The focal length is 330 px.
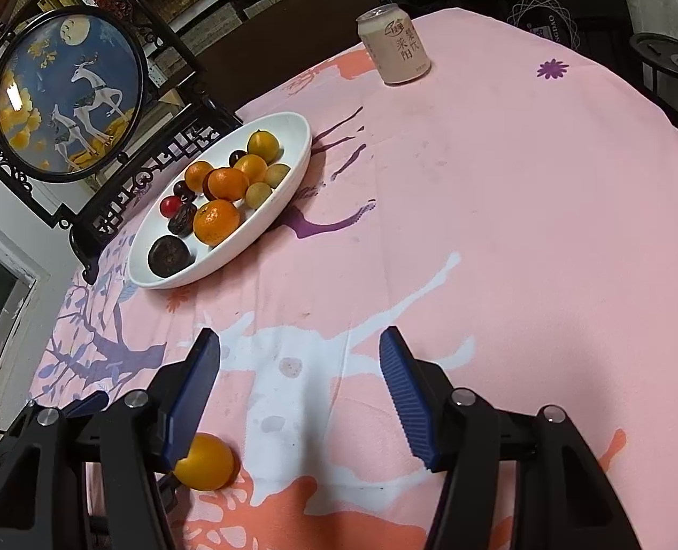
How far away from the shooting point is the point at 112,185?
0.46m

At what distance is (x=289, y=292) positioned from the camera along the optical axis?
22.9cm

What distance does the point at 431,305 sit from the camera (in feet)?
0.56

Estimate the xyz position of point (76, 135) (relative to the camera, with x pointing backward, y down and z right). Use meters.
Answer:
(-0.374, -0.223, -0.426)

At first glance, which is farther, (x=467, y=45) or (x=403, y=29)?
(x=467, y=45)

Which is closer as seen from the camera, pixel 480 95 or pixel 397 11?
pixel 480 95

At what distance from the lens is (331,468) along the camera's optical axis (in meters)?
0.14

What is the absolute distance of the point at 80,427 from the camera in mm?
64

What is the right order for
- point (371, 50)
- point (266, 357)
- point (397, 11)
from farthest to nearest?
point (371, 50) → point (397, 11) → point (266, 357)

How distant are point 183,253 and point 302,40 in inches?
39.17

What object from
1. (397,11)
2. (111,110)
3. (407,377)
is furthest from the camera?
(111,110)

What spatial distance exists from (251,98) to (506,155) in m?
1.14

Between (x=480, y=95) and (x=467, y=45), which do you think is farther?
(x=467, y=45)

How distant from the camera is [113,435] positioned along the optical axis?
0.06m

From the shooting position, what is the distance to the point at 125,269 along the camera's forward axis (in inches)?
15.68

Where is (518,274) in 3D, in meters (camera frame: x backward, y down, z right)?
(-0.154, 0.001, 0.094)

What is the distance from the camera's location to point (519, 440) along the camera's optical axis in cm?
7.1

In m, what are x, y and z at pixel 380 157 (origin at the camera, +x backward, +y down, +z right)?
(-0.265, -0.099, 0.037)

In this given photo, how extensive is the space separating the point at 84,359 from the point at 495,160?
49.3 cm

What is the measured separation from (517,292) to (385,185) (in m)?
0.13

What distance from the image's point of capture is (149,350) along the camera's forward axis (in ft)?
0.88

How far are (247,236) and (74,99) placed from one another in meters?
0.43

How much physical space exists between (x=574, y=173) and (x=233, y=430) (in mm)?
266
